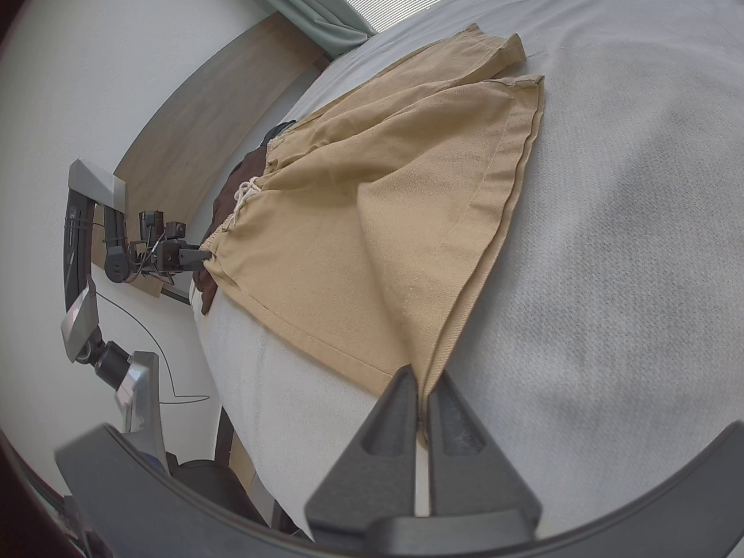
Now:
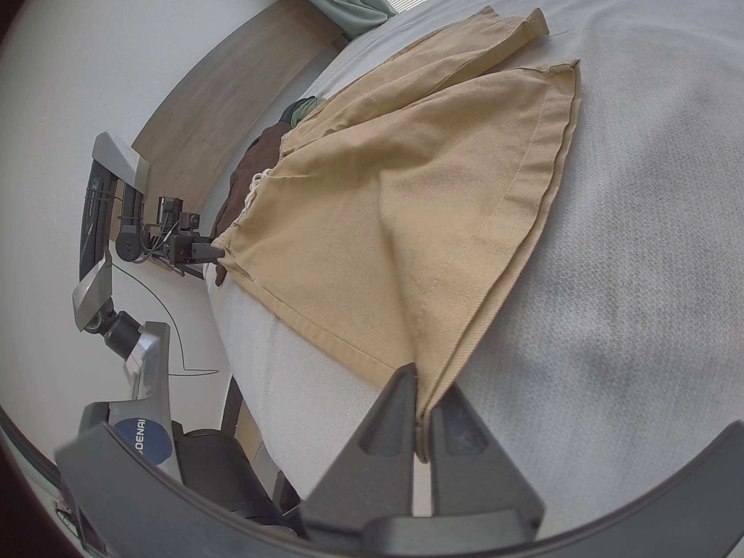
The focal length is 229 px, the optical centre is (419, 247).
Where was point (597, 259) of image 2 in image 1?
[565, 303]
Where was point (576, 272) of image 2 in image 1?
[544, 317]
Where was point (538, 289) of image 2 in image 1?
[507, 335]
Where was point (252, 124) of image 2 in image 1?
[235, 147]
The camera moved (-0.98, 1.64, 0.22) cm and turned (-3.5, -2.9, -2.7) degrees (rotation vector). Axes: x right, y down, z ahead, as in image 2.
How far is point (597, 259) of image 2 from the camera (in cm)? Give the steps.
Same point in image 1: (565, 303)
Lens distortion: too large to triangulate
Depth by eye ≈ 8.1 cm
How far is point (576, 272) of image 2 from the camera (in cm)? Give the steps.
Same point in image 1: (544, 317)
Lens distortion: too large to triangulate
Depth by eye ≈ 8.4 cm
